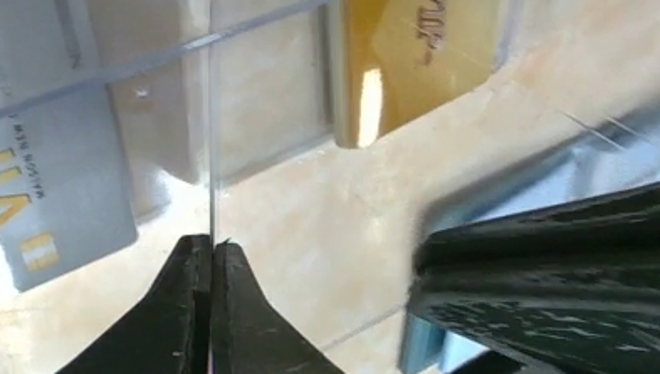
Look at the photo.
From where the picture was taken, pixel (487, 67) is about 24.7 cm away.
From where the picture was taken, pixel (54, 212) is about 17.7 cm away.
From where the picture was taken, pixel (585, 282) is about 11.9 cm away.
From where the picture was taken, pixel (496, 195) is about 30.5 cm away.
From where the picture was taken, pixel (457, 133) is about 26.6 cm away.
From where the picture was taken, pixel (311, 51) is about 20.2 cm away.
